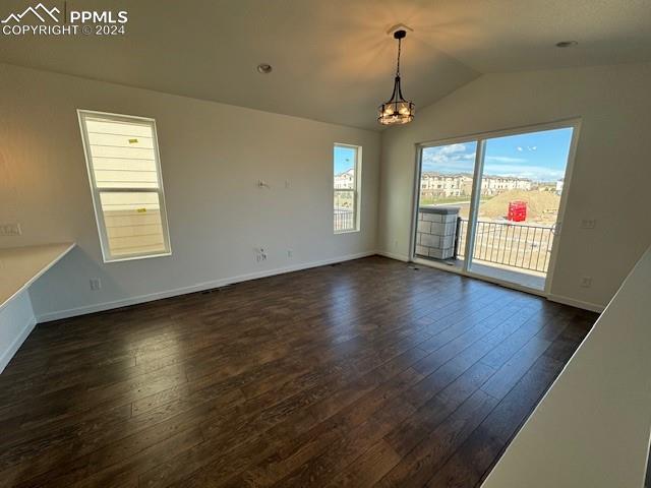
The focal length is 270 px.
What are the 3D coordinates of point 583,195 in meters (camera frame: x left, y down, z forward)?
(-3.12, -0.59, 3.23)

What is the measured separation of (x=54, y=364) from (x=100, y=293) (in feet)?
3.71

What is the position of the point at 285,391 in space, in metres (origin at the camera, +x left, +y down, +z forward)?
(0.30, 1.10, 1.97)

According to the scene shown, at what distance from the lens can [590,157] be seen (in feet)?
10.3

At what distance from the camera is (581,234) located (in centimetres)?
329

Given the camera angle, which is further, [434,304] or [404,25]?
[434,304]

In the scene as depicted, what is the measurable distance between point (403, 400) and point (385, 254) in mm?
4178

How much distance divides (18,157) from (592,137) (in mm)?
6206

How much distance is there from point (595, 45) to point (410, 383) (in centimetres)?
360

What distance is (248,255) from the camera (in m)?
4.30

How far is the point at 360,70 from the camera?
345 cm

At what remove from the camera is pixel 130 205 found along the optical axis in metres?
3.34

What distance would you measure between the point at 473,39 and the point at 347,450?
3.88 metres

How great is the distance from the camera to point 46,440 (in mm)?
1592

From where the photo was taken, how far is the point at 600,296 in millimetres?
3213

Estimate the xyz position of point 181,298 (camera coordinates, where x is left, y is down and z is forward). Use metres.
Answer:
(1.97, 0.75, 3.65)

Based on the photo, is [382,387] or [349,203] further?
[349,203]

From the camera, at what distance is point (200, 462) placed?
4.83ft

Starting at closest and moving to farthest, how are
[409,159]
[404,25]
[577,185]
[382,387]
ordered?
[382,387], [404,25], [577,185], [409,159]

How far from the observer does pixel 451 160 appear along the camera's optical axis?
466cm

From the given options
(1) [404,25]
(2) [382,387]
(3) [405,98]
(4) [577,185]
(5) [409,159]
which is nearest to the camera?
(2) [382,387]

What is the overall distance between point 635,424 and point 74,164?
4.31 m
